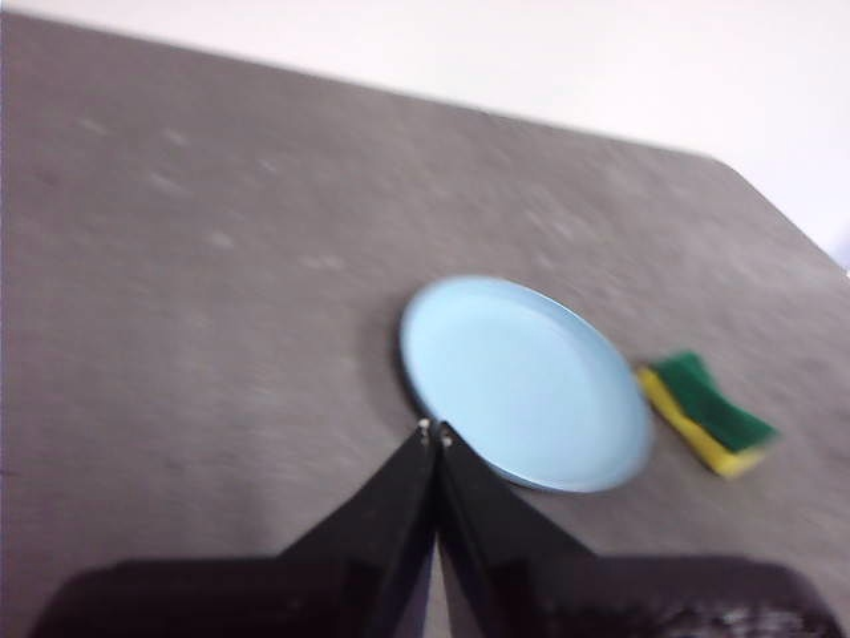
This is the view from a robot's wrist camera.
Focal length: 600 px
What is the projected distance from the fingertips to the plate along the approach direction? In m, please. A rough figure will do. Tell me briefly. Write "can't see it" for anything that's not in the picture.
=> Something like 0.32 m.
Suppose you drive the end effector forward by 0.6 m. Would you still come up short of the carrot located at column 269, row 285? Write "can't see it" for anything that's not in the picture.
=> can't see it
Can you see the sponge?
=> Yes.
